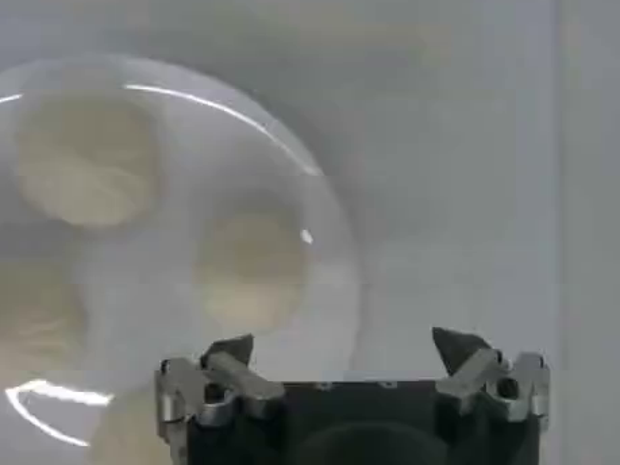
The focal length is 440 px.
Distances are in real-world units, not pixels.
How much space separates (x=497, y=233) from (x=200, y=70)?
0.297 meters

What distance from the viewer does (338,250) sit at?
1.176 feet

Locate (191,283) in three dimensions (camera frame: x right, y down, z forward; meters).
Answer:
(-0.086, 0.037, 0.321)

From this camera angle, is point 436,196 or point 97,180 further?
point 436,196

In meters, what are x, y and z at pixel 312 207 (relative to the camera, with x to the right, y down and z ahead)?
(0.002, -0.020, 0.350)

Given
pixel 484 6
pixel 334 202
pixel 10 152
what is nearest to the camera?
pixel 10 152

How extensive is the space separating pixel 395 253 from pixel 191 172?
180 millimetres

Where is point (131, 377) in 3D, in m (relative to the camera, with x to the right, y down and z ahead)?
(-0.124, 0.101, 0.307)

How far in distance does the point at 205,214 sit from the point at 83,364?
13.0 cm

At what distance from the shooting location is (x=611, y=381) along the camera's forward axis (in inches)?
14.15

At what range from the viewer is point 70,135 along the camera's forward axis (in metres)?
0.293

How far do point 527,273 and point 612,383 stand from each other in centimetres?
11.3

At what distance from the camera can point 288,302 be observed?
13.46 inches

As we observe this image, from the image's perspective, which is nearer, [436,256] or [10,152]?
[10,152]

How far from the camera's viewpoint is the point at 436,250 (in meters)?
0.392

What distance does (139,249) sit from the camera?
1.019 ft

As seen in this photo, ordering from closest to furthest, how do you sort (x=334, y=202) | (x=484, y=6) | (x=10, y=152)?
1. (x=10, y=152)
2. (x=334, y=202)
3. (x=484, y=6)

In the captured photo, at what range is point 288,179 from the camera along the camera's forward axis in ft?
1.119

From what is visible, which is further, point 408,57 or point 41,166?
point 408,57

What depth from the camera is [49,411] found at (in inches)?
11.49

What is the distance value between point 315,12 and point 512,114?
0.207 metres

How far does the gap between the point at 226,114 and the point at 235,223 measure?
0.080m

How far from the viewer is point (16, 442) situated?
28.5 centimetres
